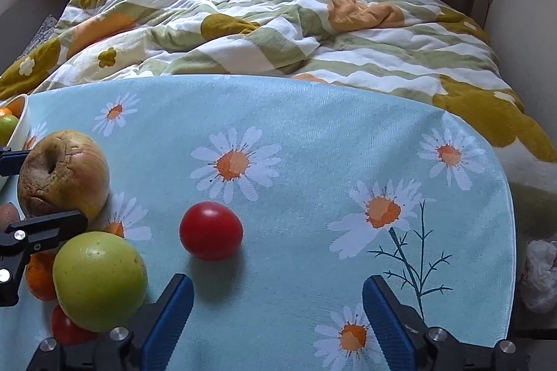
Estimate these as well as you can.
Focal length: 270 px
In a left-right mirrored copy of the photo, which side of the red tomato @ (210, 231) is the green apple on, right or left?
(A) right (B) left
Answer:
(A)
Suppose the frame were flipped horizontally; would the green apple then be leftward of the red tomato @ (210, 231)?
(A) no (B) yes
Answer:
(A)
